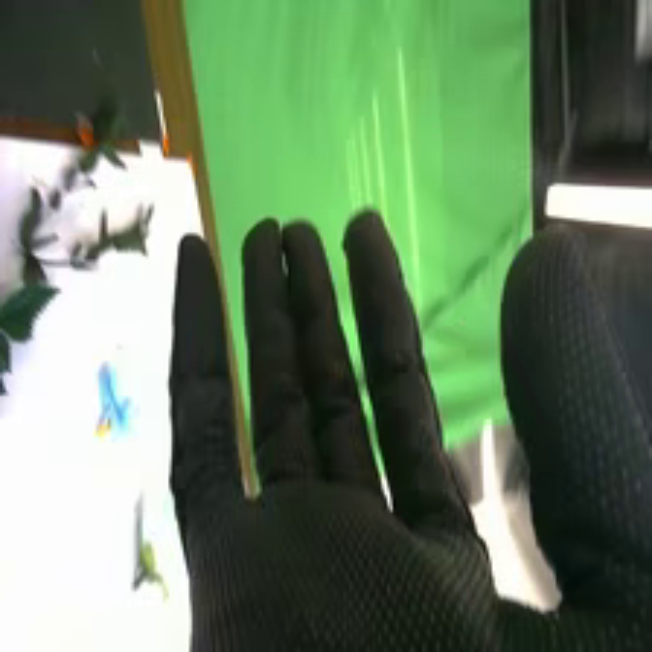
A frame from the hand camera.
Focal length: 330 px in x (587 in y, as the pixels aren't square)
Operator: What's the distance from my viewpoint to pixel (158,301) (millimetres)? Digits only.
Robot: 305
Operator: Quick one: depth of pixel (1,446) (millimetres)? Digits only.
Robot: 161
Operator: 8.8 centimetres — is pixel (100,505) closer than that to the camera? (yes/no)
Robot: No.
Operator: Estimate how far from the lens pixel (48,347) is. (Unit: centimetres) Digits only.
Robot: 18.8
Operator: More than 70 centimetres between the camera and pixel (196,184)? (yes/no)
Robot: No.
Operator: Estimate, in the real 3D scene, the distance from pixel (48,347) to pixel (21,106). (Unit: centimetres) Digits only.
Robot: 7.9
